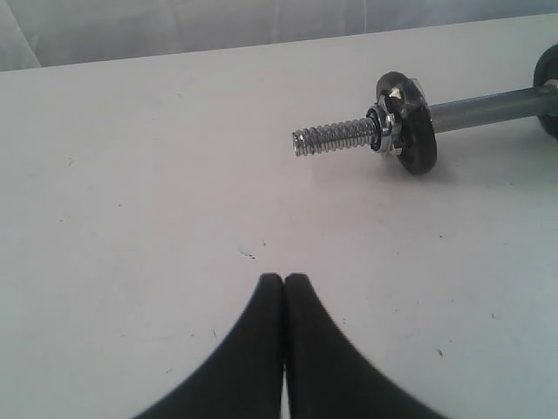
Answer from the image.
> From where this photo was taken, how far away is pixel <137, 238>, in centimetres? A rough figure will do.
36 cm.
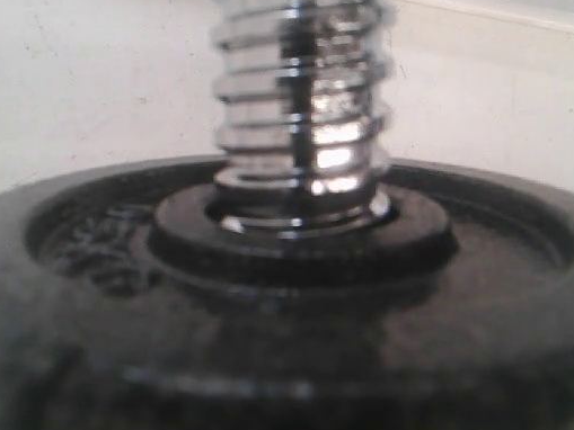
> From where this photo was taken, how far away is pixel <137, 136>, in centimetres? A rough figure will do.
16 cm.
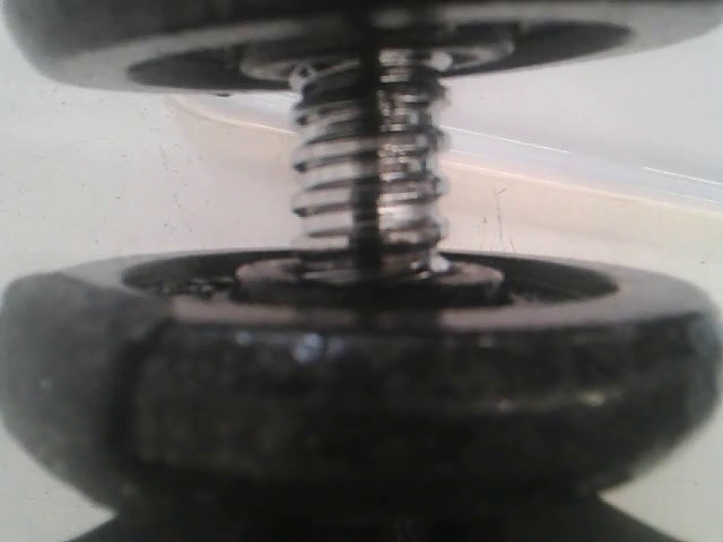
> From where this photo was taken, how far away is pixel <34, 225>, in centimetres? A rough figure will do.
15 cm.
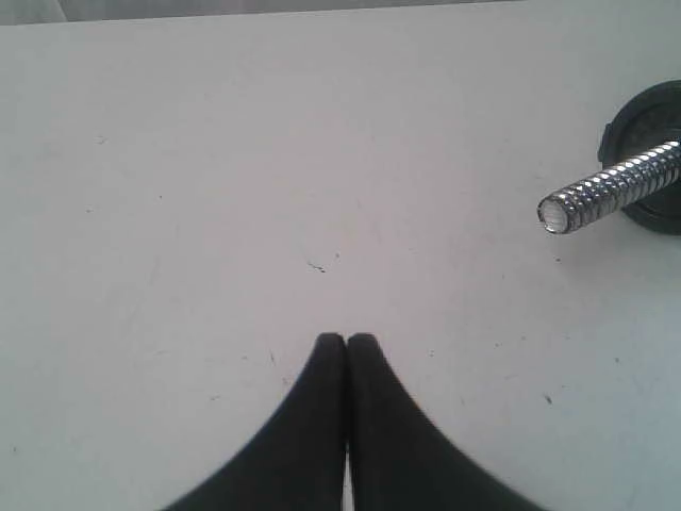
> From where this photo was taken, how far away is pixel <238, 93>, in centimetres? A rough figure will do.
51 cm.
